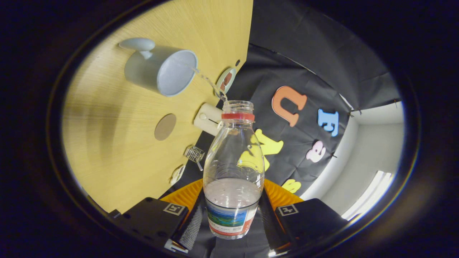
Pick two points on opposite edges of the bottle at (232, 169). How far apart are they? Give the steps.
Physical size ≈ 5.6 cm
Endpoints: (203, 169), (264, 169)
Apparent size = 264 − 203 = 61 px
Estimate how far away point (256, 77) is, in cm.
81.2
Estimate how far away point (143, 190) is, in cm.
37.8
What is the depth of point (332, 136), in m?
0.947
